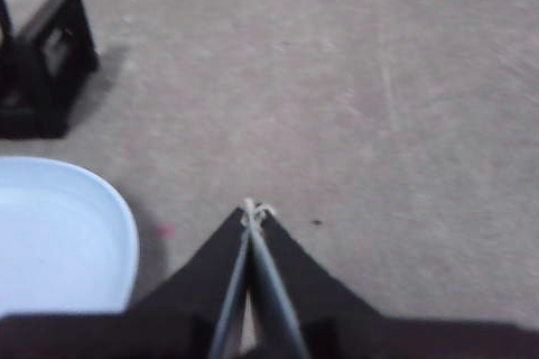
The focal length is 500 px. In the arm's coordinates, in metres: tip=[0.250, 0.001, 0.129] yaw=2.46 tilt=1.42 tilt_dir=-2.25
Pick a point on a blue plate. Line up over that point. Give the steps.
Blue plate: pixel (0, 246)
Spot straight below the gripper: below the image
Gap right in the image ~ -0.152 m
Gap up in the image ~ 0.114 m
Image right, in the arm's axes = (cos(yaw), sin(yaw)) = (cos(2.46), sin(2.46)) = (-0.777, 0.630)
Image up, in the arm's axes = (-sin(yaw), cos(yaw)) = (-0.630, -0.777)
Move = gap right * image right + gap up * image up = -0.152 * (-0.777, 0.630) + 0.114 * (-0.630, -0.777) = (0.046, -0.184) m
New position = tip + move = (0.250, 0.001) + (0.046, -0.184) = (0.296, -0.183) m
Distance to move = sqrt(0.046**2 + (-0.184)**2) = 0.190 m
Already lined up (within 0.02 m)? 0.190 >= 0.02, so no
